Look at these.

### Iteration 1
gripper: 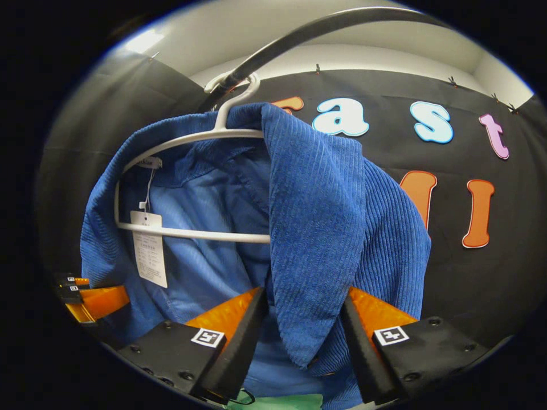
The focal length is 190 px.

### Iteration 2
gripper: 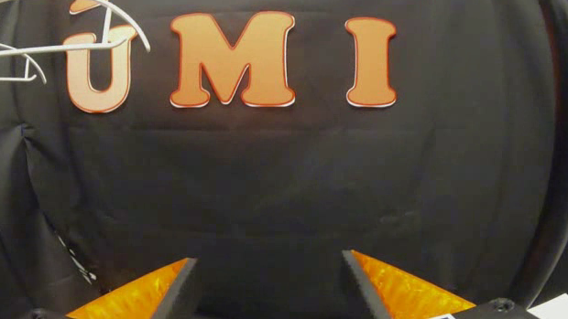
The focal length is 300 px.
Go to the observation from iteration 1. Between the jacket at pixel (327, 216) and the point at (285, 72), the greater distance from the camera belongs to the point at (285, 72).
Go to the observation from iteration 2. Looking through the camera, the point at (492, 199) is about 36.2 inches away.
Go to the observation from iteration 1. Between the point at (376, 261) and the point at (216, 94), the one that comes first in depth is the point at (376, 261).
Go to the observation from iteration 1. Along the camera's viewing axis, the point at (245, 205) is 7.2 inches out.
